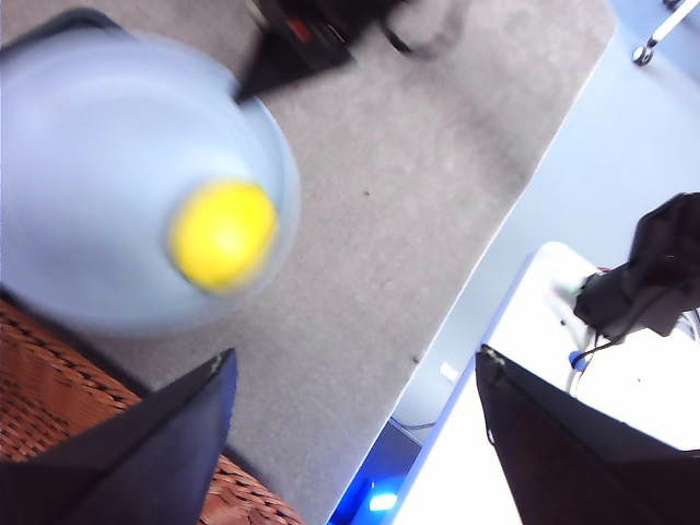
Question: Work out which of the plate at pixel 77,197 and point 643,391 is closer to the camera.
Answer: the plate at pixel 77,197

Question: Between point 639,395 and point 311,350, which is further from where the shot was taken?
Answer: point 639,395

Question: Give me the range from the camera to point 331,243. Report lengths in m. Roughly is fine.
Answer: 0.45 m

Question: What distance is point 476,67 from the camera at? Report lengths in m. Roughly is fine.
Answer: 0.59 m

